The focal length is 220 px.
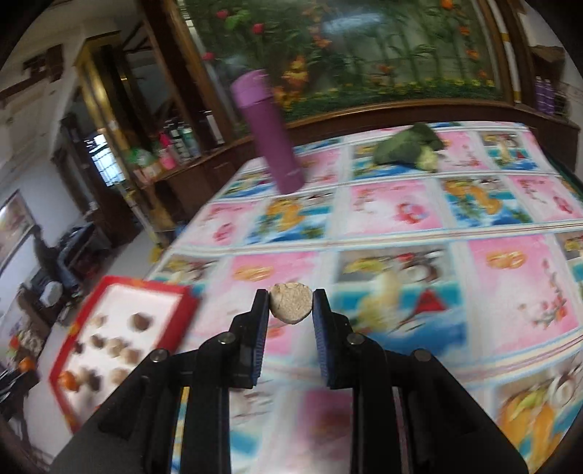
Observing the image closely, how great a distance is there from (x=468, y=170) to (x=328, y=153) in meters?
0.289

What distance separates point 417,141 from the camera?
0.293 metres

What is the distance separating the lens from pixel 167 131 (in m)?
1.499

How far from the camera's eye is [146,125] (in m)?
1.618

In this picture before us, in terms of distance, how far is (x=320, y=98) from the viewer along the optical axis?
3.507ft

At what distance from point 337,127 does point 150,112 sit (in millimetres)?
1823

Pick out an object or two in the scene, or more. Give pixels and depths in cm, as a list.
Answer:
- rough beige fruit (290, 305): 11.9 cm
- fruit-print tabletop (401, 219): 24.6 cm

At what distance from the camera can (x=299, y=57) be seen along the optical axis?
0.908 meters

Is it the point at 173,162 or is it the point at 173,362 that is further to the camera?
the point at 173,162

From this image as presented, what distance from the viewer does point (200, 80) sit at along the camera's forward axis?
107.5 centimetres

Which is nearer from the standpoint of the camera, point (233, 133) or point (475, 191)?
point (475, 191)

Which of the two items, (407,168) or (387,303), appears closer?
(387,303)

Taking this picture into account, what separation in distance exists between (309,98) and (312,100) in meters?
0.022

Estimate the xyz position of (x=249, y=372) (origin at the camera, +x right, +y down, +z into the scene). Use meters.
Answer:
(-0.013, 0.043, 0.063)

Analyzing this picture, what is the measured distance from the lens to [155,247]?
86.70 inches

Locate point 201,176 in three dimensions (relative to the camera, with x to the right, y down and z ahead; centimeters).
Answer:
(-58.4, -42.9, 137.7)

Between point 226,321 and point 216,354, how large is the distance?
16.9 centimetres

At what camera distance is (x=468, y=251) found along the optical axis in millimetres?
172
